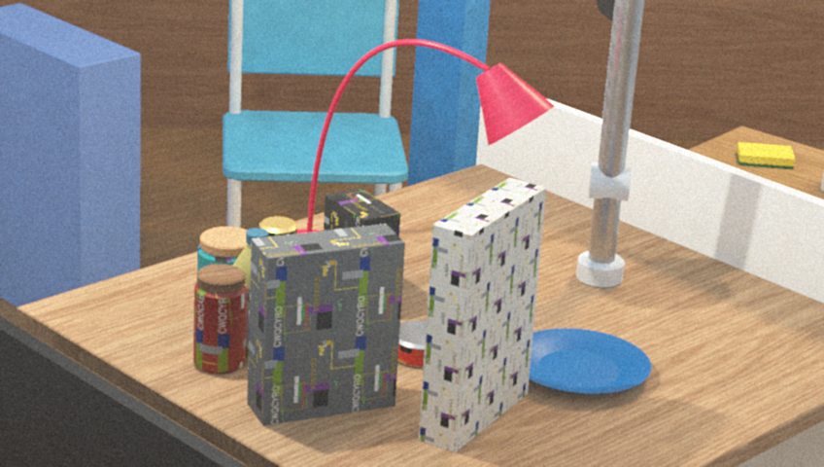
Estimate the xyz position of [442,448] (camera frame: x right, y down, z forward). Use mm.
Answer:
(38, 266, 2411)

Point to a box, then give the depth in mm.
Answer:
(324, 323), 2415 mm

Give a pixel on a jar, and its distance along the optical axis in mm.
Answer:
(220, 319), 2523 mm

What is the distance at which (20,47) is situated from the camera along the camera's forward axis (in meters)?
4.55

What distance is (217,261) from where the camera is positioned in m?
2.63

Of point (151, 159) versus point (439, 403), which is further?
point (151, 159)

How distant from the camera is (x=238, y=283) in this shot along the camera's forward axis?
2.52m

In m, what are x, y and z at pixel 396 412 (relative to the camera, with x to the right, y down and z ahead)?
(-0.019, 0.229, 2.493)

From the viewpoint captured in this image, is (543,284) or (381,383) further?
(543,284)

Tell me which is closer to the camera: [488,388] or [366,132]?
[488,388]

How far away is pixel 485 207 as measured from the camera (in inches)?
93.31

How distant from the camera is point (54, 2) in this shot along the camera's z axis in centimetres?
590.8

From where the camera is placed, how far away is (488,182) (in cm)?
325.4

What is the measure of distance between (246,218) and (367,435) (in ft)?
10.09

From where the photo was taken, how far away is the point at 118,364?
2.57m

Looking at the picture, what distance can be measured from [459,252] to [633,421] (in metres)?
0.38

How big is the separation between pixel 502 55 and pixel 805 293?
3279 millimetres

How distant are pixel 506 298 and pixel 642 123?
3888mm

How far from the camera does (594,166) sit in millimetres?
2836
